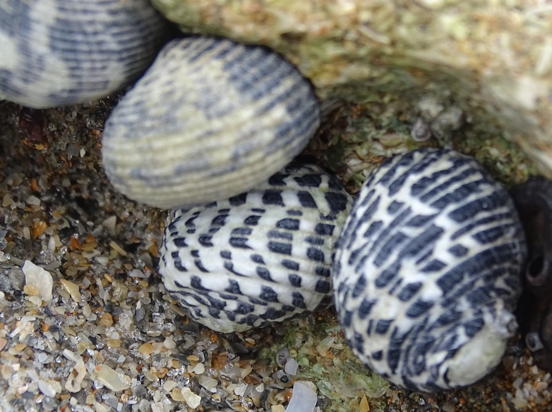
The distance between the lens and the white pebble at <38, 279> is 7 cm.
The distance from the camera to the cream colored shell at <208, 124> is 6 cm.
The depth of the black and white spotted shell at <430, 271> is 6 cm.
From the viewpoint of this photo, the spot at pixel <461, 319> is 6 cm away.
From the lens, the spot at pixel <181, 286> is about 7 cm away.
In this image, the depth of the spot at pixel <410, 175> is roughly 6 cm.
